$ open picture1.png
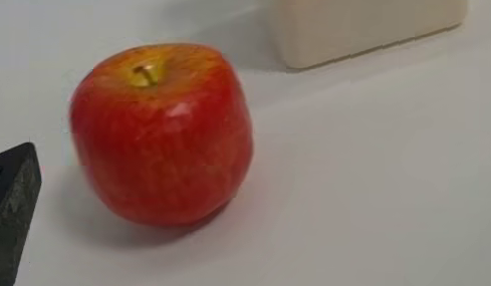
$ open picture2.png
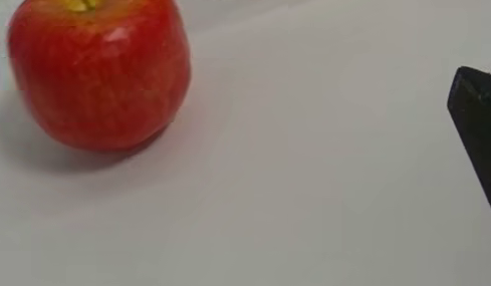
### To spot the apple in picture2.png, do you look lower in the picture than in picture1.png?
no

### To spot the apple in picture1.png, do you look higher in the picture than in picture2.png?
no

